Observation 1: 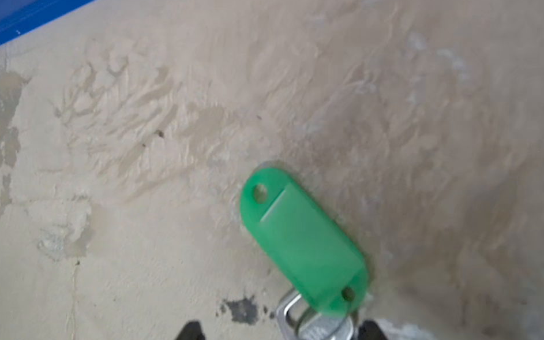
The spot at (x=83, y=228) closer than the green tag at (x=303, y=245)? No.
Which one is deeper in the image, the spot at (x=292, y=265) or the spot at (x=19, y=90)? The spot at (x=19, y=90).
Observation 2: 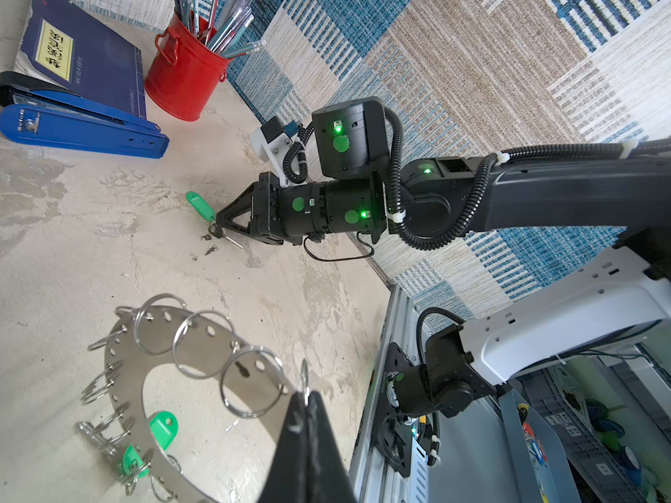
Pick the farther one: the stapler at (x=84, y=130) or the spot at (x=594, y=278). The spot at (x=594, y=278).
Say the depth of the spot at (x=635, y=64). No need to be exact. 0.50 m.
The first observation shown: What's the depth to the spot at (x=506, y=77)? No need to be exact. 0.09 m.
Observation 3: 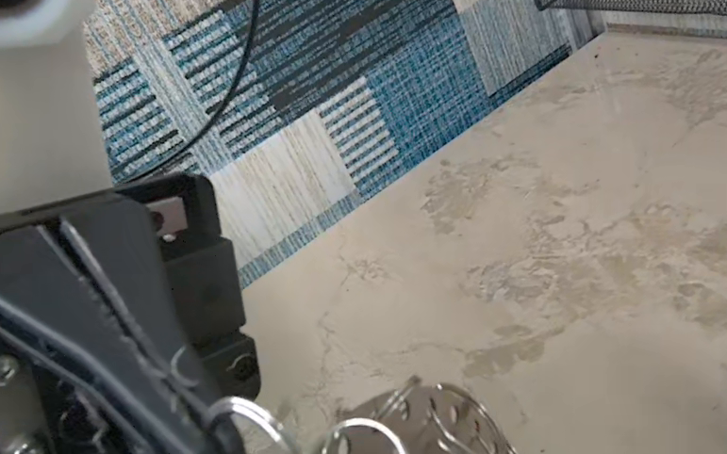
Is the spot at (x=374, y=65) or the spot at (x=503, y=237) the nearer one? The spot at (x=503, y=237).
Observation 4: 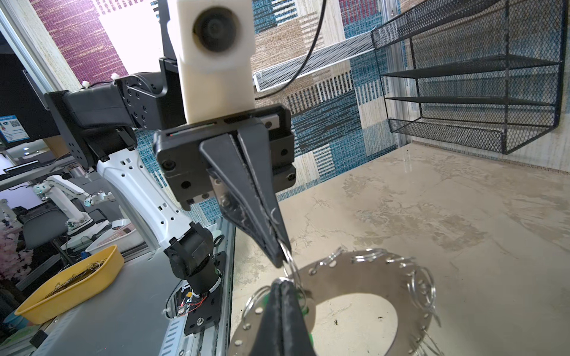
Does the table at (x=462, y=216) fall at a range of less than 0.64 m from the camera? Yes.
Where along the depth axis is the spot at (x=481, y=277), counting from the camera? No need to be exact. 0.29 m.
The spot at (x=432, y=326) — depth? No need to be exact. 0.27 m.
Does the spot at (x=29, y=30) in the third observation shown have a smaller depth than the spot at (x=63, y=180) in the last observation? Yes.
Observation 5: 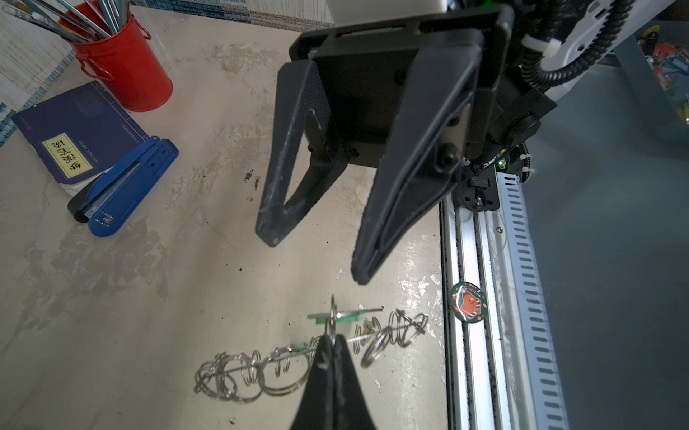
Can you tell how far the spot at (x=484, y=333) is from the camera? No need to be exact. 0.32 m.
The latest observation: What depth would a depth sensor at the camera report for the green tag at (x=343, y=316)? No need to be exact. 0.31 m.
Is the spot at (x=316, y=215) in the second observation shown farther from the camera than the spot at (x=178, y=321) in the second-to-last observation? No.
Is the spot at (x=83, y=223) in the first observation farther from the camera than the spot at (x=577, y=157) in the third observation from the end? No.
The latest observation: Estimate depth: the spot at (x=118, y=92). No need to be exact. 0.39 m.
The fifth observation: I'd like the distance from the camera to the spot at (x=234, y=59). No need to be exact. 0.49 m.
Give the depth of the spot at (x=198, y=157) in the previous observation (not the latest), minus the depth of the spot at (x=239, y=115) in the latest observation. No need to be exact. -0.30 m.
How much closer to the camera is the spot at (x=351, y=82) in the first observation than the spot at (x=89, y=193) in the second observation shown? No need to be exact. 0.15 m.
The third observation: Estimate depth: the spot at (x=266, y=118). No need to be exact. 0.73 m.
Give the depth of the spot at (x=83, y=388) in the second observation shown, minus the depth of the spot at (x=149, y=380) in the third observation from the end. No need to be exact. 0.07 m.
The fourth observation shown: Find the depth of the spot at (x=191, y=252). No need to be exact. 0.40 m.
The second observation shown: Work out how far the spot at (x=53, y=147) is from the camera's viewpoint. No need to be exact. 0.25 m.
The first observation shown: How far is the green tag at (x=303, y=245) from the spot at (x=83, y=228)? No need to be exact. 0.11 m.
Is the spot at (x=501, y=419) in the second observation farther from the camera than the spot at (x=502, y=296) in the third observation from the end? Yes.
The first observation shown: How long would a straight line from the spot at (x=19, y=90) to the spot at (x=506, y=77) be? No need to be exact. 0.22 m.
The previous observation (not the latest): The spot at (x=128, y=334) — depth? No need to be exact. 0.44 m.
